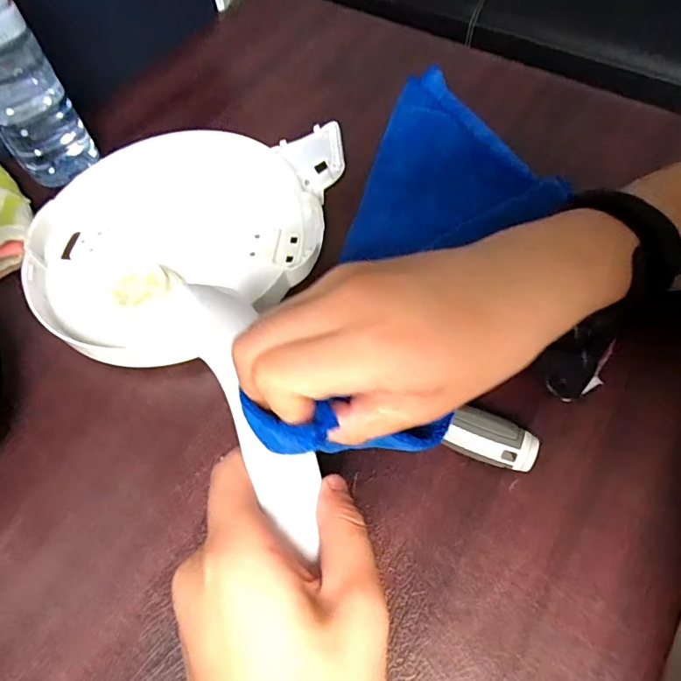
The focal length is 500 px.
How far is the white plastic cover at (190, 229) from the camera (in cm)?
38.5
